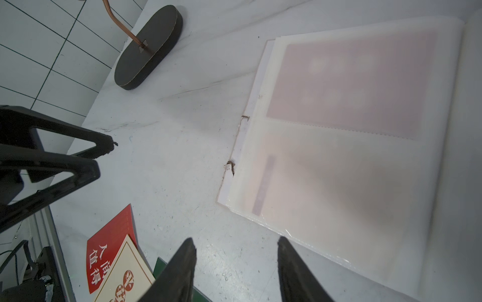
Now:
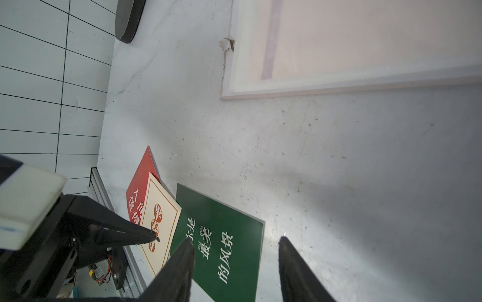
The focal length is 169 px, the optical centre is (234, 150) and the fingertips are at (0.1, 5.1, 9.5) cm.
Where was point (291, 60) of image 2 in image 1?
[275, 211]
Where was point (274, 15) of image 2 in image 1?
[267, 172]
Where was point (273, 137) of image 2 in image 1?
[253, 254]
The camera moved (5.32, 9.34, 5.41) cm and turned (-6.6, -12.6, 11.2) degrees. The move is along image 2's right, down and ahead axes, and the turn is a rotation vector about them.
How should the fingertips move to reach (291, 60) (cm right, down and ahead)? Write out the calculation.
Same point in image 1: (275, 211)
Lens distortion: small, but non-square pixels can throw off triangulation
Depth ≈ 13.3 cm
Right of the camera ≈ 4.5 cm
Down from the camera ≈ -6.7 cm
Offset = (right, down, depth) − fingertips = (4.5, -6.7, 13.3) − (0.1, 5.1, 9.5) = (4.4, -11.8, 3.8) cm
If I closed now, would that point be between the fingertips? no
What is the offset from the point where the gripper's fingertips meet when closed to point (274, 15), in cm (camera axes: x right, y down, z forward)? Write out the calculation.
Same point in image 1: (267, 172)
Lens distortion: small, but non-square pixels can throw off triangulation
Depth ≈ 14.7 cm
Right of the camera ≈ 3.5 cm
Down from the camera ≈ -11.0 cm
Offset = (right, down, depth) − fingertips = (3.5, -11.0, 14.7) − (0.1, 5.1, 9.5) = (3.4, -16.1, 5.2) cm
If I closed now, would that point be between the fingertips? no
